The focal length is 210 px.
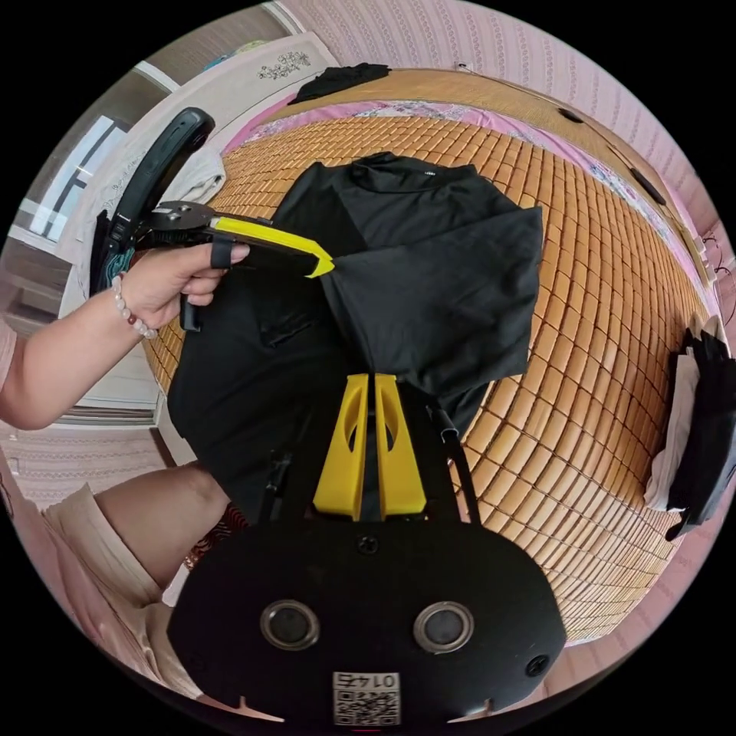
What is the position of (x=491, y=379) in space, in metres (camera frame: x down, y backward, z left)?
(0.004, -0.189, -0.118)

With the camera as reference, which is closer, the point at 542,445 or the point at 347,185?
the point at 542,445

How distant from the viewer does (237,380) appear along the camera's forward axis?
0.897 feet

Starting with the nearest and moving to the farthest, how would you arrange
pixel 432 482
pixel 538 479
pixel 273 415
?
pixel 432 482, pixel 538 479, pixel 273 415

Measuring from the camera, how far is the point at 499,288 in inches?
7.85

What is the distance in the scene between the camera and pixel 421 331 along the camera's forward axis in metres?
0.219

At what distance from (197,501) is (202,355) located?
28.1 centimetres

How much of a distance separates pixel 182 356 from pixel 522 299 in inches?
21.19

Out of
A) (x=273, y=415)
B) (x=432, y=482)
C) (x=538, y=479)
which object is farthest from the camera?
(x=273, y=415)

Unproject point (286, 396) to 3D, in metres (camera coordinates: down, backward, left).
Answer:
(0.025, -0.250, 0.101)

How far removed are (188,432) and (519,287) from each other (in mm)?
546

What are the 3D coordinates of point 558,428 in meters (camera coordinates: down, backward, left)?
(0.056, -0.172, -0.202)

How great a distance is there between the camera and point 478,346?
7.69 inches

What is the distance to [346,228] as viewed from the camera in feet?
0.855

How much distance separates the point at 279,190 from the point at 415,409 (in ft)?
1.660

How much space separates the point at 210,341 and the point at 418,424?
0.362 metres

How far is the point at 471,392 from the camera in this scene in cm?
19.3

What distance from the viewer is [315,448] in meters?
0.076

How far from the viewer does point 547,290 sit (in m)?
0.190

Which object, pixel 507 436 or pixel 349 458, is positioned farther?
pixel 507 436

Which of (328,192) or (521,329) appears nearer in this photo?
(521,329)

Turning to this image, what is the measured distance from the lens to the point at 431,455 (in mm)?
73

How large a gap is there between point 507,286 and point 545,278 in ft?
0.212
